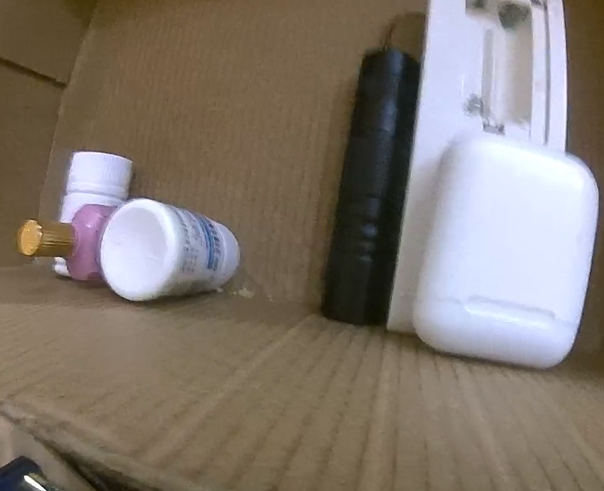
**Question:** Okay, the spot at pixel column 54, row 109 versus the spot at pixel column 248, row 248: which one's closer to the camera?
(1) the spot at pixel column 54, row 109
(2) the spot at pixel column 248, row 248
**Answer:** 2

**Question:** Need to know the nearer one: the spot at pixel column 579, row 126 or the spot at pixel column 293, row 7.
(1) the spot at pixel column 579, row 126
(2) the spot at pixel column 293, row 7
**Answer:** 1

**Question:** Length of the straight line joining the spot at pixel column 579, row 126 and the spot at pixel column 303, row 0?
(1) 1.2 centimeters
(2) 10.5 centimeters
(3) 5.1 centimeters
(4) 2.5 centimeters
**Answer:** 2

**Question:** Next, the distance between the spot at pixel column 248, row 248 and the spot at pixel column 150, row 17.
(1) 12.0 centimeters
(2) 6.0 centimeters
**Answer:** 1

